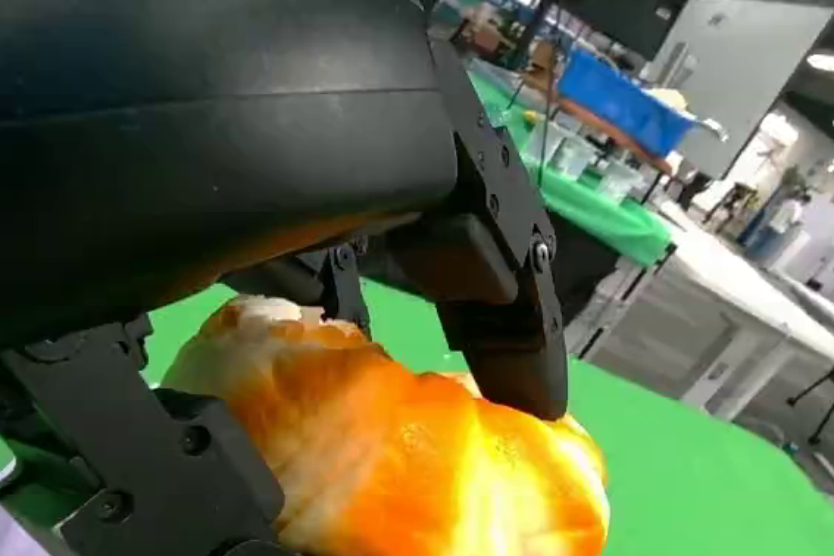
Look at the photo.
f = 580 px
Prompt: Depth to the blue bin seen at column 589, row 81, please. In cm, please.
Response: 94.3 cm

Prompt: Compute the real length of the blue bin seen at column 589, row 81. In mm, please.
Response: 224 mm

